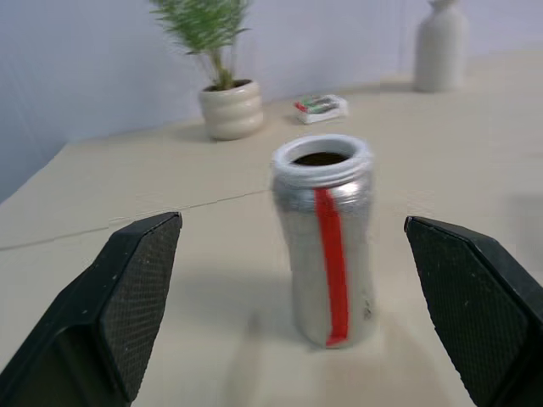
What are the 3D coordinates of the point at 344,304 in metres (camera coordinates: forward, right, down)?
(0.168, 0.036, 0.050)

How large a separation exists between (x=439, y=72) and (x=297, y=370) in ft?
1.86

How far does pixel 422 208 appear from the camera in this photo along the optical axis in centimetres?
27.6

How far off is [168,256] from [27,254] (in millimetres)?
326

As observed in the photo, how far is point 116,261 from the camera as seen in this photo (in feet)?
0.22

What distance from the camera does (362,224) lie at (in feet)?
0.51

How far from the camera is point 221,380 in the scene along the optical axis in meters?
0.17

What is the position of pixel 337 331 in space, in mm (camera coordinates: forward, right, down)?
(175, 34, 66)

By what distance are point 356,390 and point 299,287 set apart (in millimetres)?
55

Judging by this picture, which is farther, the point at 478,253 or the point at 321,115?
the point at 321,115

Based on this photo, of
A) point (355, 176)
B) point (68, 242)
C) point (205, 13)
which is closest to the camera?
point (355, 176)

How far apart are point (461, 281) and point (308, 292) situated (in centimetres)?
10.4

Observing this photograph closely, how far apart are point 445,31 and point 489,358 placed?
605 millimetres

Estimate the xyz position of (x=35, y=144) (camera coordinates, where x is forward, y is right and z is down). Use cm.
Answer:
(71.6, -51.5, -13.1)

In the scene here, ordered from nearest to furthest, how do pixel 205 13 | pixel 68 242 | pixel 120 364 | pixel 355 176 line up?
1. pixel 120 364
2. pixel 355 176
3. pixel 68 242
4. pixel 205 13

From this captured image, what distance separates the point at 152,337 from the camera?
0.08m

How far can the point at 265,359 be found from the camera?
0.18 metres

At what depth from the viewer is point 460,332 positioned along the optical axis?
2.90 inches

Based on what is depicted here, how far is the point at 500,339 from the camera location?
0.06 m

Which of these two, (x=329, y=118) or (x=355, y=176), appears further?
(x=329, y=118)

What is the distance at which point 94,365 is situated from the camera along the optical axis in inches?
2.37

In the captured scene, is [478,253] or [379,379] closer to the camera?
[478,253]
